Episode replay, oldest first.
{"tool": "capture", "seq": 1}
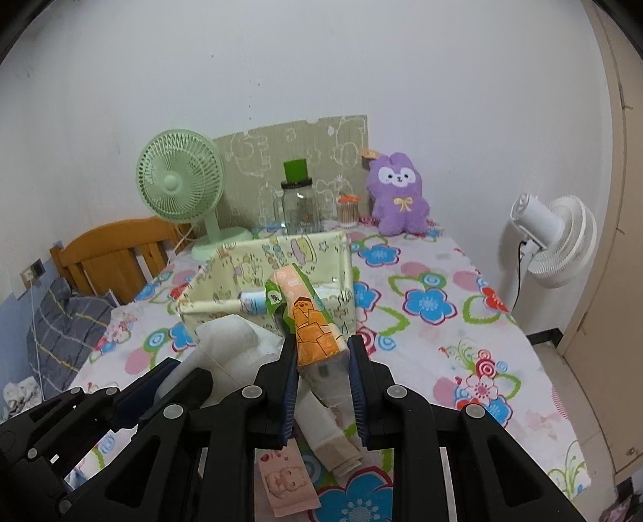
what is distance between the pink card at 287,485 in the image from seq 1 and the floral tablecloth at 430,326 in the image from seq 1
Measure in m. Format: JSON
{"value_m": 0.253}
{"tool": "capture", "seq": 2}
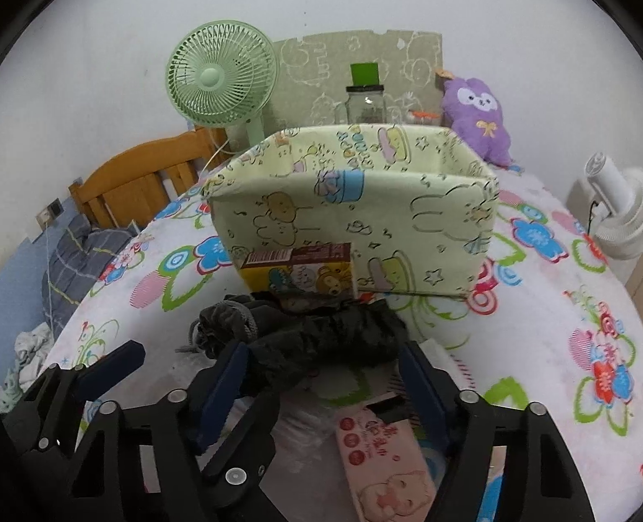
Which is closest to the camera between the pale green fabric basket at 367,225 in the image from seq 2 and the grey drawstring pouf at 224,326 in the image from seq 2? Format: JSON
{"value": "grey drawstring pouf"}
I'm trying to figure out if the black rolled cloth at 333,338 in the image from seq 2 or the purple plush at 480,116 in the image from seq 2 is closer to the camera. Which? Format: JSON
{"value": "black rolled cloth"}
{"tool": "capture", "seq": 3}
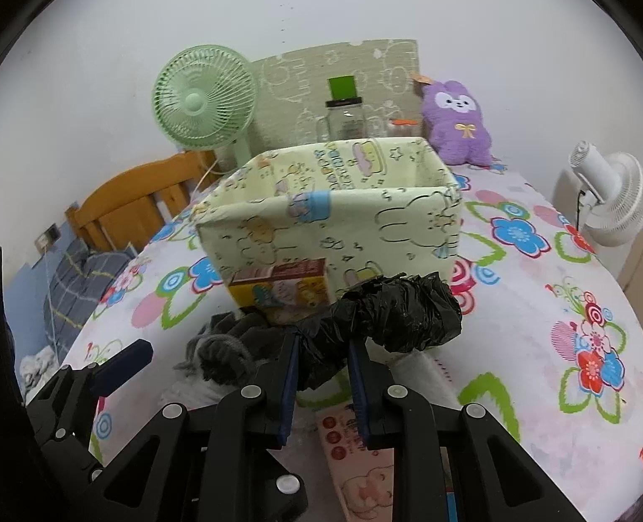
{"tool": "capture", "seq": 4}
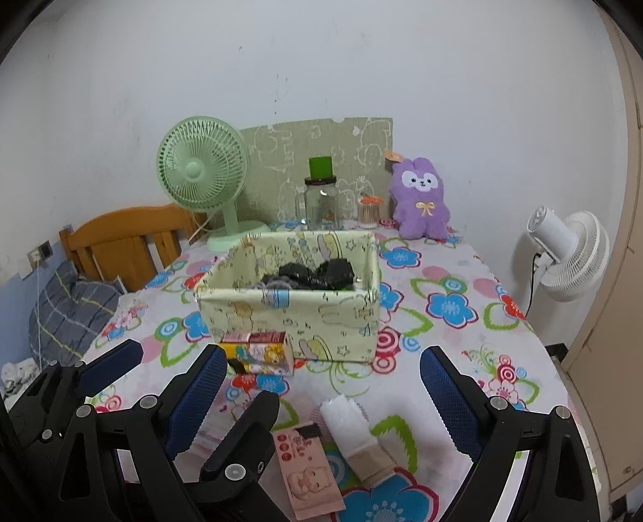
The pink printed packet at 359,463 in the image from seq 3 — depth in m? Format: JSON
{"value_m": 0.103}
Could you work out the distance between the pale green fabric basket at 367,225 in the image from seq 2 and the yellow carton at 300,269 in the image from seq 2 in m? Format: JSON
{"value_m": 0.049}
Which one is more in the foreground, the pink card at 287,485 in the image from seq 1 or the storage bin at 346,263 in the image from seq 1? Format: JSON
{"value": "pink card"}
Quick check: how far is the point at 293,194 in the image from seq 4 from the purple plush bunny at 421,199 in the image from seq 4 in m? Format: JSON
{"value_m": 0.343}
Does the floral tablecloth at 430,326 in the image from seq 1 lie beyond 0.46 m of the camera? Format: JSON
{"value": false}
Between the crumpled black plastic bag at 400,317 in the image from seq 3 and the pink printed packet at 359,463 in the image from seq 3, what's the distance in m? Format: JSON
{"value_m": 0.082}
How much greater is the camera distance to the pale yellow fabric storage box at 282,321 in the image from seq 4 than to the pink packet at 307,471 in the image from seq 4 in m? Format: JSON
{"value_m": 0.098}
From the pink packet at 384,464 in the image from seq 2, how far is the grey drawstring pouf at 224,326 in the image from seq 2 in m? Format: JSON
{"value_m": 0.111}
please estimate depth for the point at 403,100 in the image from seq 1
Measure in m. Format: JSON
{"value_m": 0.553}
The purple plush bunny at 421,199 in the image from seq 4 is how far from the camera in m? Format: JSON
{"value_m": 0.542}
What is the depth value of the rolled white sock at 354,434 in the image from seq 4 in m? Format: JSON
{"value_m": 0.182}
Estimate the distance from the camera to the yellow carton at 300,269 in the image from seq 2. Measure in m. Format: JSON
{"value_m": 0.156}
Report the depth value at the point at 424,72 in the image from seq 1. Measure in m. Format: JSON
{"value_m": 0.504}
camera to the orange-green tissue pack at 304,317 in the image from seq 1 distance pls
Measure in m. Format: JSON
{"value_m": 0.115}
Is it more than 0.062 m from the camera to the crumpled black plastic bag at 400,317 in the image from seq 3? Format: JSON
{"value": true}
